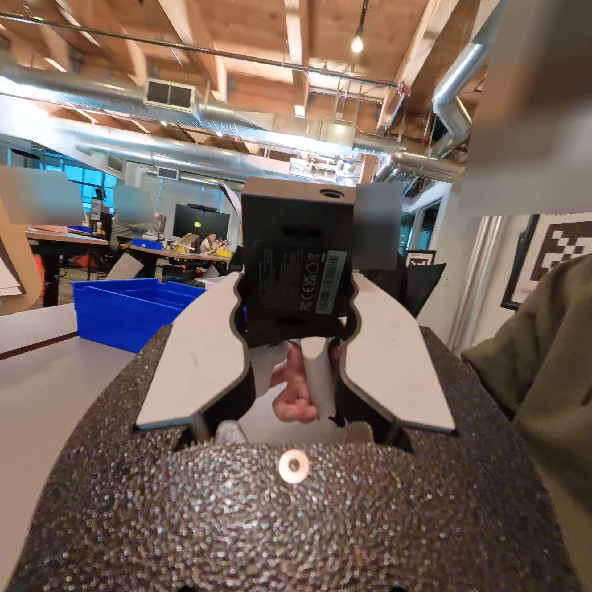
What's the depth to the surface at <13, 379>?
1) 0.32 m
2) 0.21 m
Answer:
1
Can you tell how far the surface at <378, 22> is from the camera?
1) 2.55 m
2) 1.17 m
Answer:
1
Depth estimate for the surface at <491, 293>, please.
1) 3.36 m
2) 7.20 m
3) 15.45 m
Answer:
1
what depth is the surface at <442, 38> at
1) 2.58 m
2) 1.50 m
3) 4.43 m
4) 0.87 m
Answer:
1
